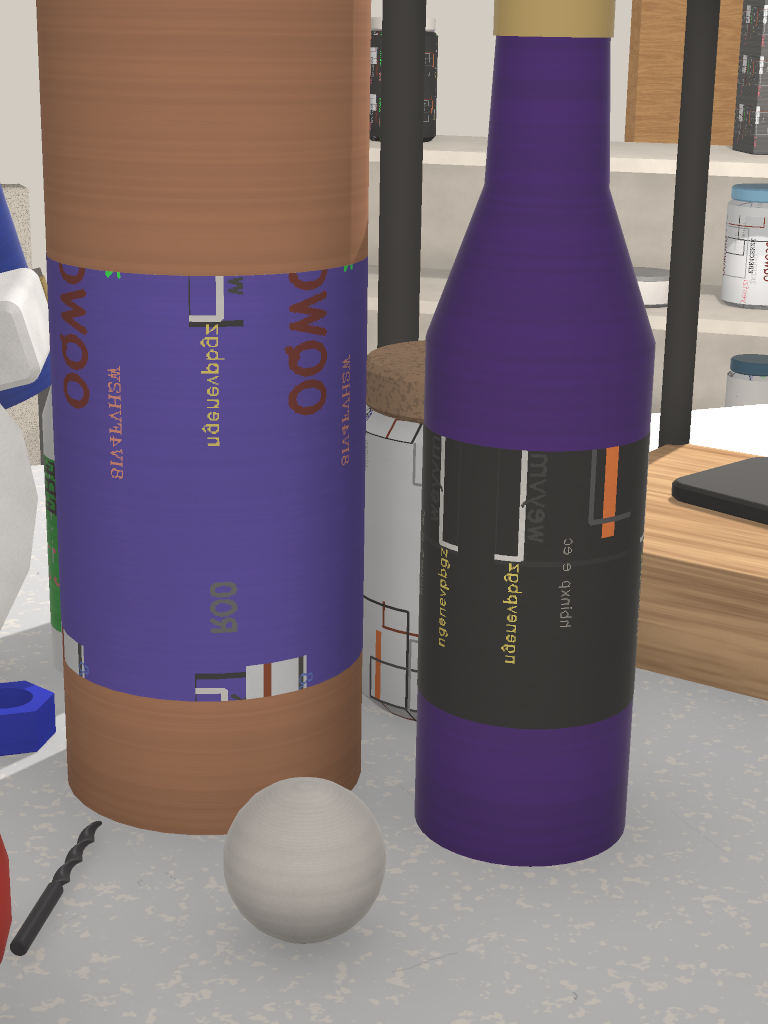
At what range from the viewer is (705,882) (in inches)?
17.32

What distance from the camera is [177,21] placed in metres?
0.399

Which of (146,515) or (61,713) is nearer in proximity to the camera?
(146,515)

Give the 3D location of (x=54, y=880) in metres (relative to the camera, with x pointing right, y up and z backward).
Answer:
(-0.085, -0.095, -0.430)

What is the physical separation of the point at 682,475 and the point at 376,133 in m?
1.250

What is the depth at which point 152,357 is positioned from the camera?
0.424 metres

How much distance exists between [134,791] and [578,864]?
124mm

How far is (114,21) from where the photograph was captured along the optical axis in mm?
403

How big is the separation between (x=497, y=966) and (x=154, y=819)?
11.3 centimetres

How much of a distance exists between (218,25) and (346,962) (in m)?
0.227

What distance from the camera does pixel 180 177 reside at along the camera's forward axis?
0.410 meters

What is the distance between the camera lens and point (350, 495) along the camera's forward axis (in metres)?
0.460

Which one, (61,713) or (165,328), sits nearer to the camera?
(165,328)

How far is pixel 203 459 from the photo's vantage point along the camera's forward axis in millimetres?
430

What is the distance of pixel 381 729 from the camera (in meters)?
0.531

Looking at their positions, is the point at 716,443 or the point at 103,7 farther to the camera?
the point at 716,443

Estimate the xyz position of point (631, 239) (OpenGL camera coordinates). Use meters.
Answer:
(0.303, 0.333, -2.036)
